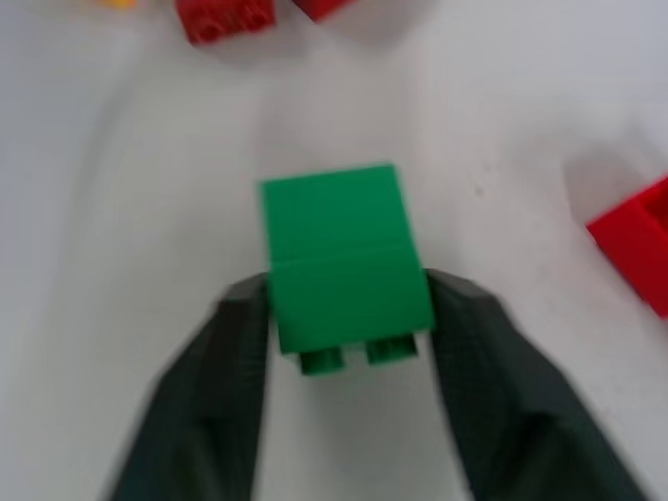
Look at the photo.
What is the distance between the camera and the point at x=430, y=99?
(A) 0.13 m (B) 0.03 m (C) 0.07 m (D) 0.02 m
A
The point at x=104, y=223 — depth?
(A) 0.58 m (B) 0.20 m (C) 0.12 m (D) 0.34 m
C
Which would the camera see as farther away: the point at x=272, y=22 or the point at x=43, y=308?
(A) the point at x=272, y=22 (B) the point at x=43, y=308
A
